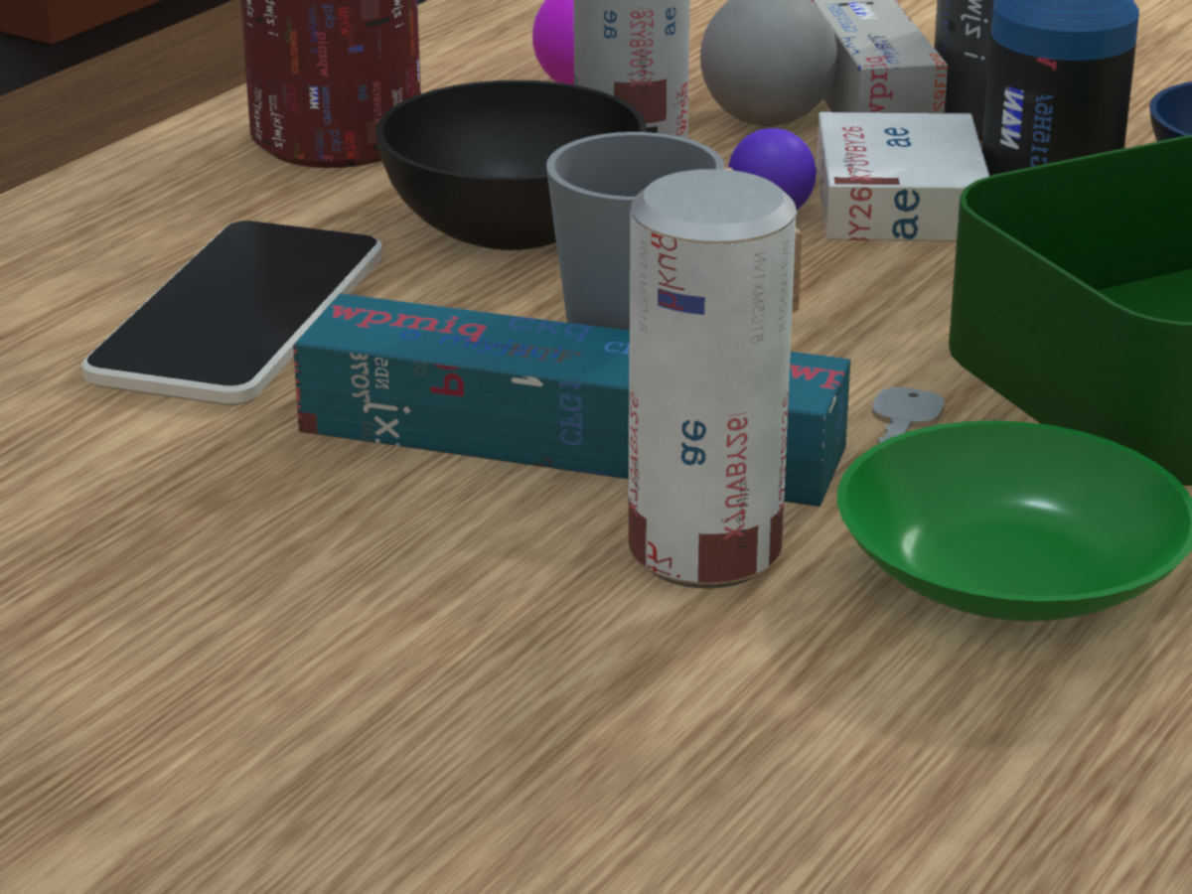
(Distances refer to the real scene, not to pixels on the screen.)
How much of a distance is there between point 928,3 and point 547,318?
17.78 inches

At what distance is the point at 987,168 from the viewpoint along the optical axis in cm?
110.9

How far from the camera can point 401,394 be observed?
35.69 inches

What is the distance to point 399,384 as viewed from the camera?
0.905 metres

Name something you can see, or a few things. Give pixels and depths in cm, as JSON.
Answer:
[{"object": "ball", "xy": [778, 162], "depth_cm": 108.0}, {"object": "key", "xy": [906, 409], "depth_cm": 93.8}]

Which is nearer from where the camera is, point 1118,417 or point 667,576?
point 667,576

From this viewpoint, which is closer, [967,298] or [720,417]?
[720,417]

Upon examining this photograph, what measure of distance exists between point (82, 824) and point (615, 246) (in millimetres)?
308

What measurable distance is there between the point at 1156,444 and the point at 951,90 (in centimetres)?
34.2

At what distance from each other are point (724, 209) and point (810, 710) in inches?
6.31

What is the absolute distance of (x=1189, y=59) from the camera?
128.8cm

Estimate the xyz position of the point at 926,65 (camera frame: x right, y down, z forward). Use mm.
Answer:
(156, -181, 1161)

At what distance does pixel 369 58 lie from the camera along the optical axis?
44.52 inches

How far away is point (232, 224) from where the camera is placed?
3.539ft

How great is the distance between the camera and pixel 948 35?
3.848ft

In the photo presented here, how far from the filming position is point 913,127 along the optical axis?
1.130 meters

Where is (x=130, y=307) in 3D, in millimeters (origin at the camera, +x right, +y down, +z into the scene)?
(-194, -58, 1024)

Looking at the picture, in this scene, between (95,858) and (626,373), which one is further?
(626,373)
